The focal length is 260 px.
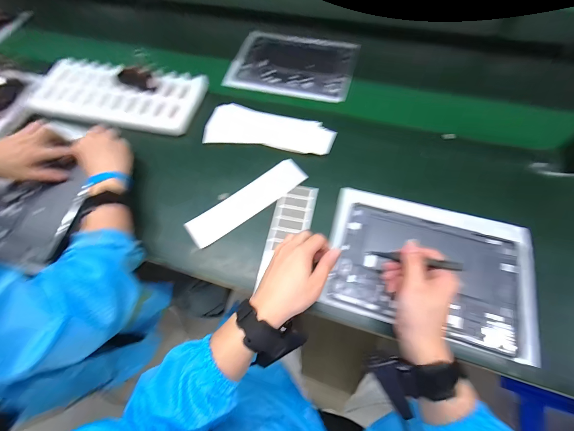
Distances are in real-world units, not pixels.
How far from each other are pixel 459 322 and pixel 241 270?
0.326 m

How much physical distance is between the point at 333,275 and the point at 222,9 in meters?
1.459

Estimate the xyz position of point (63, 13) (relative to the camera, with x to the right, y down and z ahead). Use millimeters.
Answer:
(-1013, -912, 1193)

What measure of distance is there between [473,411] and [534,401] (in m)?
0.794

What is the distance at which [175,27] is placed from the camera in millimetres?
1305

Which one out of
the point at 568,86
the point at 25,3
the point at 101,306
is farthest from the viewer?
the point at 25,3

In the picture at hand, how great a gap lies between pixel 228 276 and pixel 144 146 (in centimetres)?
30.2

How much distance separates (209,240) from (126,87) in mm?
420

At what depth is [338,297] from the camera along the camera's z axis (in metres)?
0.392

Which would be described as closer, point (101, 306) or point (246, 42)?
point (101, 306)

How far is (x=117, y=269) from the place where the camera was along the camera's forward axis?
36.7cm

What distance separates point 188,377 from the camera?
0.293 meters

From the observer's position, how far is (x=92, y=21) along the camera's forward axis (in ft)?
4.363

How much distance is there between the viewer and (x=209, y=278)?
0.434 meters

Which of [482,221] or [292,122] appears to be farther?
[292,122]

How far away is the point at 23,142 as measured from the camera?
482 mm

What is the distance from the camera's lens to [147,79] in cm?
57.7

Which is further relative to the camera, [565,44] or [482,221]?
[565,44]

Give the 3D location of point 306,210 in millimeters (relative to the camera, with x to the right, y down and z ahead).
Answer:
(34, -8, 461)

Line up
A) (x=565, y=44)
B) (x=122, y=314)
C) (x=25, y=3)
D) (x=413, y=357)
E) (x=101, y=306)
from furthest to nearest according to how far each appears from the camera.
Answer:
(x=25, y=3)
(x=565, y=44)
(x=122, y=314)
(x=101, y=306)
(x=413, y=357)

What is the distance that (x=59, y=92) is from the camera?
1.927 feet

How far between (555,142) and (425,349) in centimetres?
43.5

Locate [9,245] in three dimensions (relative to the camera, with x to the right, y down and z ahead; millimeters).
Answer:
(-489, 53, 465)
